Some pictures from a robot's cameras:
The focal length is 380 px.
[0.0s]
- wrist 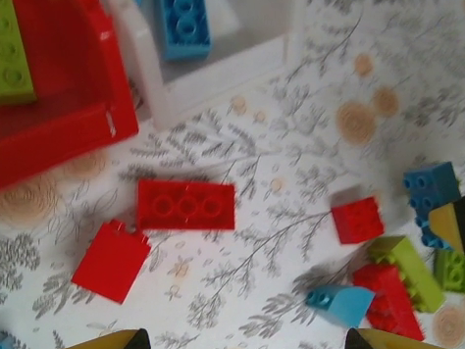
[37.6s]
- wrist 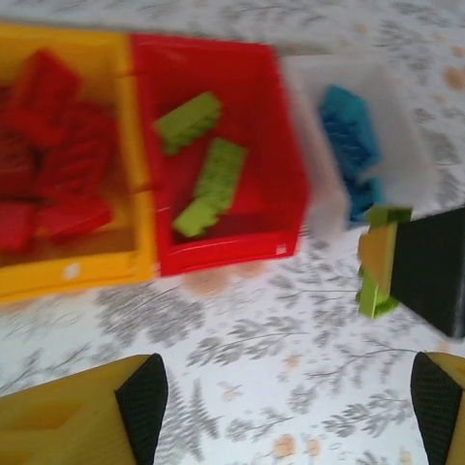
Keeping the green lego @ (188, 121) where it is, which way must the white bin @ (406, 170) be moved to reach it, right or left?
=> left
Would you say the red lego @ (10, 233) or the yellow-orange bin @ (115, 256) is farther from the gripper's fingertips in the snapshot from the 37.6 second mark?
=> the red lego
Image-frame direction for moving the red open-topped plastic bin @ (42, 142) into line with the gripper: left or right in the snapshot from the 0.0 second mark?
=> right
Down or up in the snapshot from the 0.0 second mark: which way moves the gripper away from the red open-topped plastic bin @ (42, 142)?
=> down
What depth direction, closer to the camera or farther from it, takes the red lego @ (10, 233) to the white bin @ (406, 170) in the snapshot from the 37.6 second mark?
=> farther
